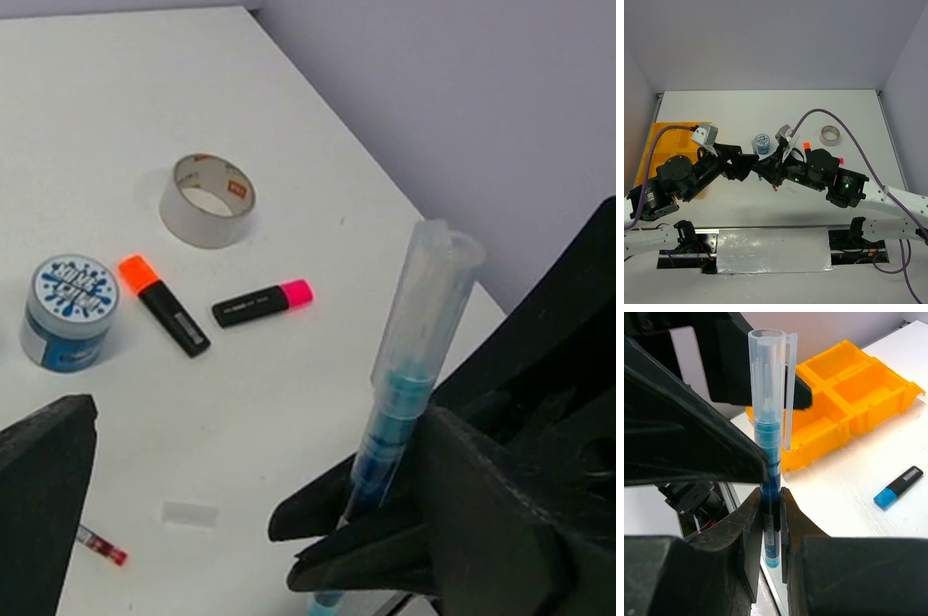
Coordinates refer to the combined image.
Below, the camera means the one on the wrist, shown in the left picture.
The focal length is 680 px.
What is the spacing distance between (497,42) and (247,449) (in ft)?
1.72

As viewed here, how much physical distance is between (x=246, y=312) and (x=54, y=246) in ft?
0.58

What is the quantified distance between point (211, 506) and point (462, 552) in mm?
430

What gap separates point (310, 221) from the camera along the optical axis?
0.75m

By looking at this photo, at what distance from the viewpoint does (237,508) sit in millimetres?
522

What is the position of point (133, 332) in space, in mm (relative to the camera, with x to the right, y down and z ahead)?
(-148, 21, 571)

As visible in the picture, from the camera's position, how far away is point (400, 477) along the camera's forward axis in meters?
0.17

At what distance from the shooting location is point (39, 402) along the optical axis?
49.9cm

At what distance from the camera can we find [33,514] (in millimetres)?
111

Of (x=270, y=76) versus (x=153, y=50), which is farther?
(x=270, y=76)

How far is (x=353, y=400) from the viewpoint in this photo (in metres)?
0.63

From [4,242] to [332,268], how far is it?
325 mm

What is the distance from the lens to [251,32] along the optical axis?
91.9 centimetres

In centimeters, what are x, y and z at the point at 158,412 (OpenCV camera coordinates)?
(-12.0, 8.4, 53.8)

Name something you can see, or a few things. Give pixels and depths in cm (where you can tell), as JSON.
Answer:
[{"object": "tape ring", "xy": [208, 200]}, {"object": "orange highlighter", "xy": [161, 303], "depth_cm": 58.4}, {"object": "pink highlighter", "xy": [263, 301], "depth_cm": 63.6}, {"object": "red pen", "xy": [102, 545], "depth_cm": 45.5}]

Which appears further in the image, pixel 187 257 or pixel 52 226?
pixel 187 257

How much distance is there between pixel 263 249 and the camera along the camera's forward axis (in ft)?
2.28

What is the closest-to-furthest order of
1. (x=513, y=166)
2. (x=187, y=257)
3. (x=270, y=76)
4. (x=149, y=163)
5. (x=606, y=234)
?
(x=606, y=234) < (x=187, y=257) < (x=149, y=163) < (x=513, y=166) < (x=270, y=76)
